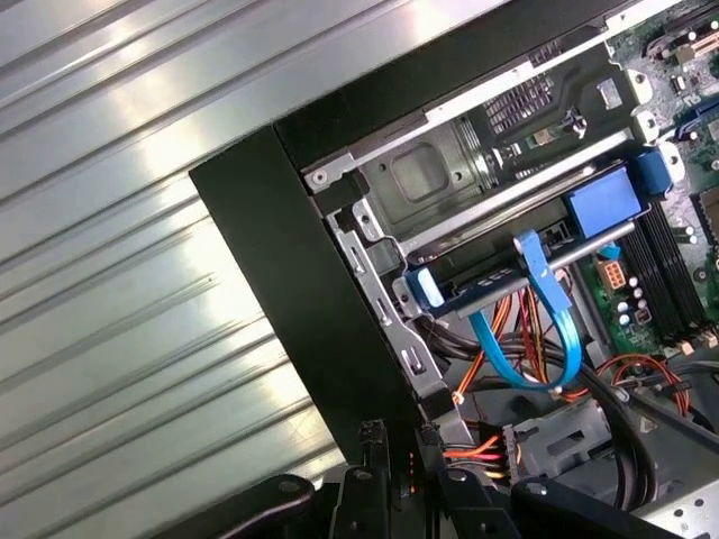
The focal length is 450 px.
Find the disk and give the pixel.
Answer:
(493, 286)

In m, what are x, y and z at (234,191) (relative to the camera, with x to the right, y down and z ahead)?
(-0.046, -0.030, 0.162)

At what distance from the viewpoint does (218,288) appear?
13.26 inches

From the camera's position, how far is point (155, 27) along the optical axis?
1.030ft

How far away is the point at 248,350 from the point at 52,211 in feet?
0.582

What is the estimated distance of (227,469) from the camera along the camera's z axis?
35.3 centimetres

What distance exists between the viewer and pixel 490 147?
0.327 metres

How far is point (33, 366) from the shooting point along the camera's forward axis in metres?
0.336

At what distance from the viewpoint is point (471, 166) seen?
333 millimetres

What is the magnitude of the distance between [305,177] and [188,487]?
0.301 m

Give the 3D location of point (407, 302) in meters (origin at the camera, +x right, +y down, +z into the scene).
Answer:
(0.020, 0.011, 0.184)

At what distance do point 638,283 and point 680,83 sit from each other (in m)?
0.147

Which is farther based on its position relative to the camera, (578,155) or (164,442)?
(164,442)

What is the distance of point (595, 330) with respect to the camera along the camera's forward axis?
347 mm

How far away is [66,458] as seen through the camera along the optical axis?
34.5 cm

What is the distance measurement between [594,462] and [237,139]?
370 millimetres

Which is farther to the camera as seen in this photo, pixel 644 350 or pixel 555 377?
pixel 644 350

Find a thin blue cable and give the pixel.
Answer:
(569, 337)
